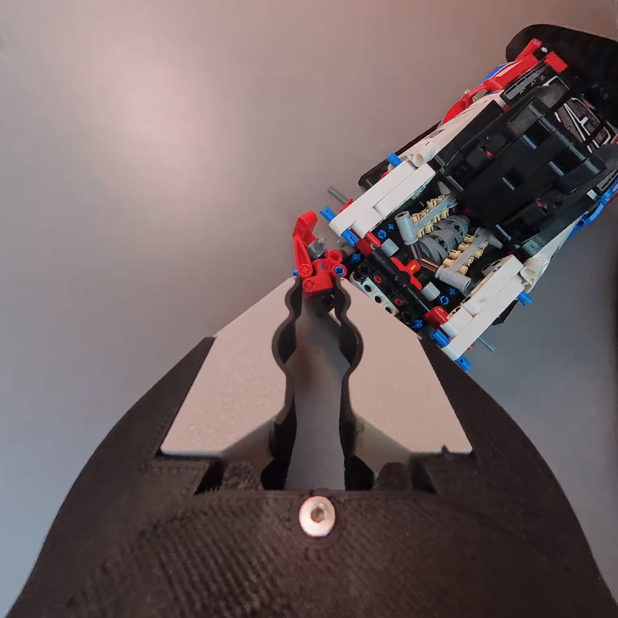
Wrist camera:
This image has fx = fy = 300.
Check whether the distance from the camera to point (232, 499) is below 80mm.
Yes.
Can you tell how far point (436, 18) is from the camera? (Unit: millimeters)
About 276mm.
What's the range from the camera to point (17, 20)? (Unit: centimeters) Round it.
About 18cm from the camera.
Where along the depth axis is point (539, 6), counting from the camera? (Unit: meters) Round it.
Close to 0.33m.
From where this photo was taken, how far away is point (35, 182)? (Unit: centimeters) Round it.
Maybe 15cm.
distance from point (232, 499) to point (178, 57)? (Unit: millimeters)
251mm or so.
